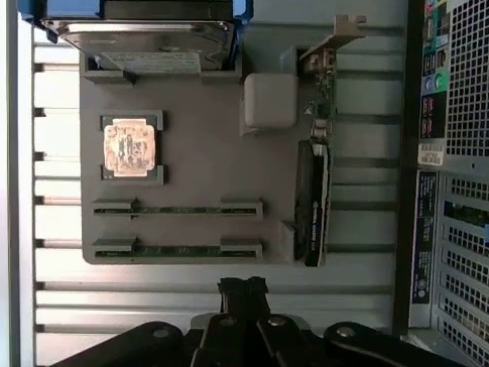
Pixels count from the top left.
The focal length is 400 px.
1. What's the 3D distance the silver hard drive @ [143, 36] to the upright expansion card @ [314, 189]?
Approximately 15.3 centimetres
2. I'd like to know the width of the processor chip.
Approximately 4.5 centimetres
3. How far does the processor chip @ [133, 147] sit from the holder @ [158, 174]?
Approximately 3.1 centimetres
